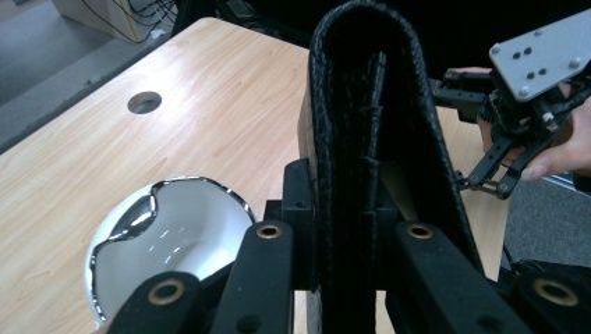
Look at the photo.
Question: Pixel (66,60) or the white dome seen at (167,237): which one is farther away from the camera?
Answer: Pixel (66,60).

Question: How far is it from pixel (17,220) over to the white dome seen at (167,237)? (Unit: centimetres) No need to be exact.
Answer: 20 centimetres.

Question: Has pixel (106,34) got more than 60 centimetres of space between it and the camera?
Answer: Yes.

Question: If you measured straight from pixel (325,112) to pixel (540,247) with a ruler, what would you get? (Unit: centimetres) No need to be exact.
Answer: 123 centimetres.

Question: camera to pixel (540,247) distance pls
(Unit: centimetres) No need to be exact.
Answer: 98 centimetres.

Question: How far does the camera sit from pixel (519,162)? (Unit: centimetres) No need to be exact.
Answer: 25 centimetres.

